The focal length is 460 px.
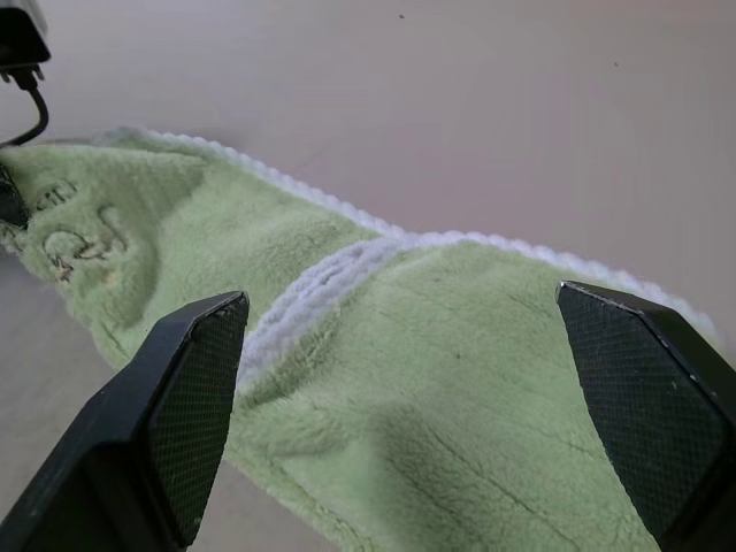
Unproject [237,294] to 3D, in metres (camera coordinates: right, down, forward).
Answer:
(-0.027, 0.004, 0.100)

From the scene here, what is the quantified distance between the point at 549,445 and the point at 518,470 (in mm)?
13

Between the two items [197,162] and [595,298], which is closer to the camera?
[595,298]

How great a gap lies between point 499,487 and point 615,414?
65 mm

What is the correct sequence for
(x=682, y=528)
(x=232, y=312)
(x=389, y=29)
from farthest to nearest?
(x=389, y=29)
(x=232, y=312)
(x=682, y=528)

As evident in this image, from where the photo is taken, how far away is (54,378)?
189 millimetres

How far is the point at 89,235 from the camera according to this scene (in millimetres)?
211

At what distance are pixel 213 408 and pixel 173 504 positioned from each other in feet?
0.058

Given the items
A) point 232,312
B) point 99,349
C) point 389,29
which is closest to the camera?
point 232,312

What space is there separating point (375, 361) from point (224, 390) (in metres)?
0.084

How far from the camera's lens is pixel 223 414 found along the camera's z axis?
8.5 cm

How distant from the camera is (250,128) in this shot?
0.971ft

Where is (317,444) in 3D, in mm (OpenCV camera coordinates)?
(-13, 52, 138)

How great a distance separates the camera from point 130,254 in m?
0.209

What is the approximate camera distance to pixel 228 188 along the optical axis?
0.794ft

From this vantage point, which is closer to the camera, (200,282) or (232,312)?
(232,312)

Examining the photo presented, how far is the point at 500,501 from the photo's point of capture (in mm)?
131

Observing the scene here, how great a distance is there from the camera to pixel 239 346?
0.098m

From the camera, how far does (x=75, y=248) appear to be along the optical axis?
20.7 centimetres

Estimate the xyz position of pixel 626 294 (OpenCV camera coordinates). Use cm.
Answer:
(5.1, 0.4, 8.7)

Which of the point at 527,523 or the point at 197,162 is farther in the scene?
the point at 197,162

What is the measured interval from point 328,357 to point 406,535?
0.062 meters

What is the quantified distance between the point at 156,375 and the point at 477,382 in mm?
110
